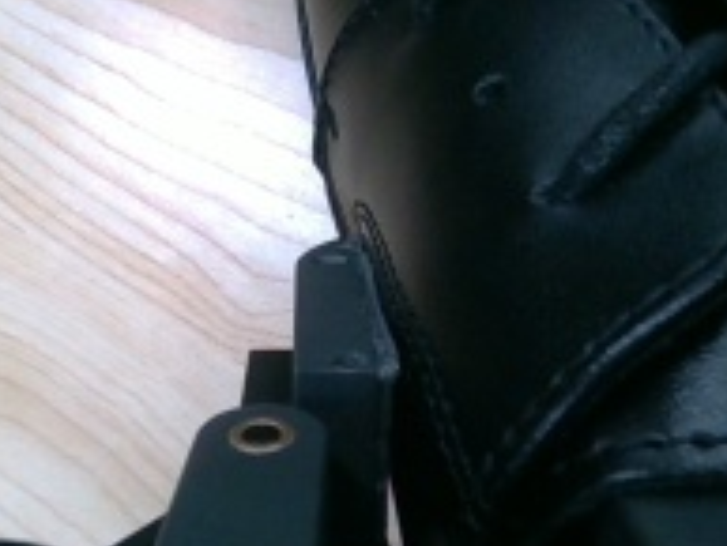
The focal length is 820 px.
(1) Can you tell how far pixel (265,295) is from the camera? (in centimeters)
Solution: It's about 18.2 centimeters away.
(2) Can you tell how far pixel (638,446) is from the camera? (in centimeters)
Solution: It's about 7.0 centimeters away.
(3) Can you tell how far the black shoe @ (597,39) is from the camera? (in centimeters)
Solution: It's about 8.8 centimeters away.
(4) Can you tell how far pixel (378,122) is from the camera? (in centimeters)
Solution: It's about 10.6 centimeters away.
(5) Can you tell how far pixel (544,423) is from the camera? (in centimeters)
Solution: It's about 7.3 centimeters away.
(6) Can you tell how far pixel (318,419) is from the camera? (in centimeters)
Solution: It's about 8.2 centimeters away.
